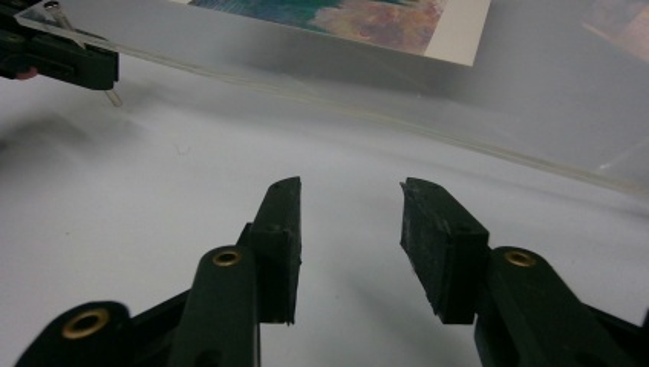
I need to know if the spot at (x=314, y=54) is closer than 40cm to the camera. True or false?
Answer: True.
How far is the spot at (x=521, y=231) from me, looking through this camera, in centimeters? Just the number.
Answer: 13.6
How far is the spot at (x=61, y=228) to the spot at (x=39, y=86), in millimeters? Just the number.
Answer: 208
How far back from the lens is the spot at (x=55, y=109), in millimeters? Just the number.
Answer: 279
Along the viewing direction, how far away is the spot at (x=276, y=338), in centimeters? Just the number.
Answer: 13.0
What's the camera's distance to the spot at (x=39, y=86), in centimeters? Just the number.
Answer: 31.4
